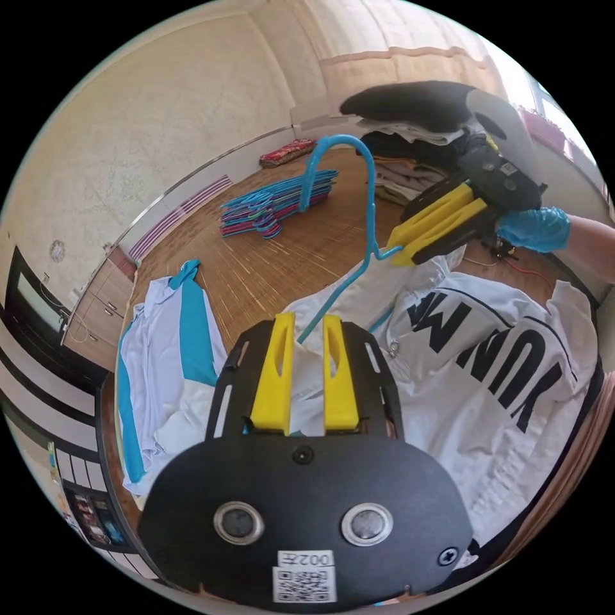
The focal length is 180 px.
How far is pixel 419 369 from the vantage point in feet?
0.66

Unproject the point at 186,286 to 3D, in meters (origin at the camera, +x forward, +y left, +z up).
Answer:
(0.520, 0.412, 0.084)

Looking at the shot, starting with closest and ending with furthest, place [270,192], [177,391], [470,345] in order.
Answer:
[470,345]
[177,391]
[270,192]

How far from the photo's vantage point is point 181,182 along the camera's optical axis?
117.3 centimetres

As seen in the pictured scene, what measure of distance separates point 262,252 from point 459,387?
0.52m

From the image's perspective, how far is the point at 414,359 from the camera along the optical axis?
0.686ft

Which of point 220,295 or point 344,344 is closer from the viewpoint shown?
point 344,344

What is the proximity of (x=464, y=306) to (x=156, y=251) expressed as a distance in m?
1.87

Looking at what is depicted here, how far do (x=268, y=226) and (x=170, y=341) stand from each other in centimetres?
42.9

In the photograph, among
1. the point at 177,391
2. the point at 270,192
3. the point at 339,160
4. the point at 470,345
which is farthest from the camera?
the point at 339,160

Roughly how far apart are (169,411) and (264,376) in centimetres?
31.8

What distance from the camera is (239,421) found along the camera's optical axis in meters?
0.06

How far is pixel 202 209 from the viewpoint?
1.33 metres

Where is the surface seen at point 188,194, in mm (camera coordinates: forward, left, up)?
(1274, 1165, 1121)

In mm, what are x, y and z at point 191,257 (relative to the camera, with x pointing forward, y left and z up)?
(697, 535, 247)

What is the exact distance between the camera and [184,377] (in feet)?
1.06

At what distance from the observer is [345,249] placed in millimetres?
388

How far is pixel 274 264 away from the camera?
1.434 ft

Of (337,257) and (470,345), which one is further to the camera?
(337,257)

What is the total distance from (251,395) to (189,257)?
0.87 meters

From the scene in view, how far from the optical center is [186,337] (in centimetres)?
39.2

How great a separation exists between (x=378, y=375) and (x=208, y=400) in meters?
0.27

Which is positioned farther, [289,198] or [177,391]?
[289,198]
